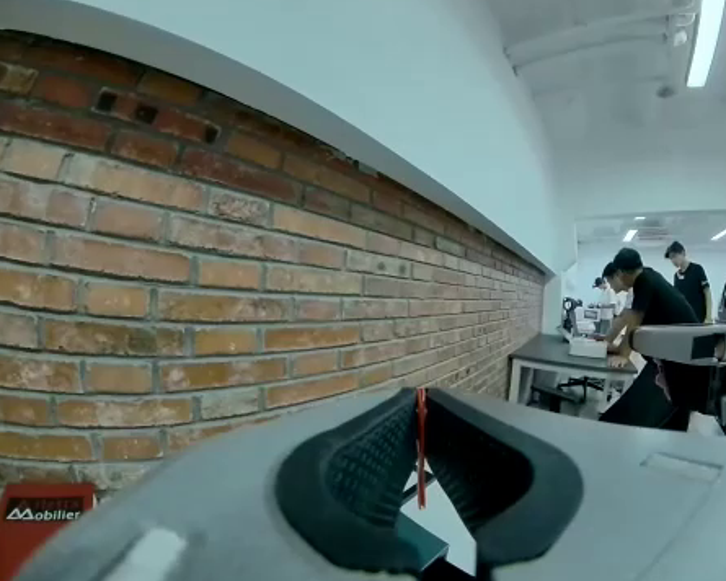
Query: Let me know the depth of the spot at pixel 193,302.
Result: 38.9 cm
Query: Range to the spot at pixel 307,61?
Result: 32.0 cm
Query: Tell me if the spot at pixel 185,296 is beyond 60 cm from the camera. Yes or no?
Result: no
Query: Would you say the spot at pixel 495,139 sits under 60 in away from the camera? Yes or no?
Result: yes
